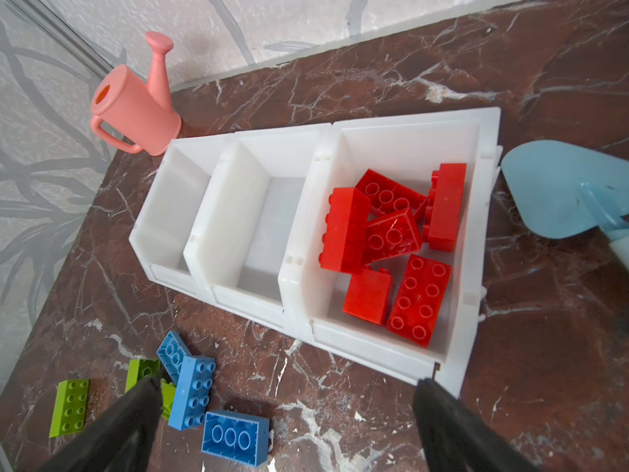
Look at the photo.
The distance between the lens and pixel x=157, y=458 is 28.4 centimetres.
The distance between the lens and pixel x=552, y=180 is 22.0 centimetres.
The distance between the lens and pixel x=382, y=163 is 26.3 centimetres.
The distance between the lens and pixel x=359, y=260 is 23.0 centimetres.
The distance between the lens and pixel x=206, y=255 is 26.8 centimetres.
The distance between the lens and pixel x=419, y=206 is 24.5 centimetres.
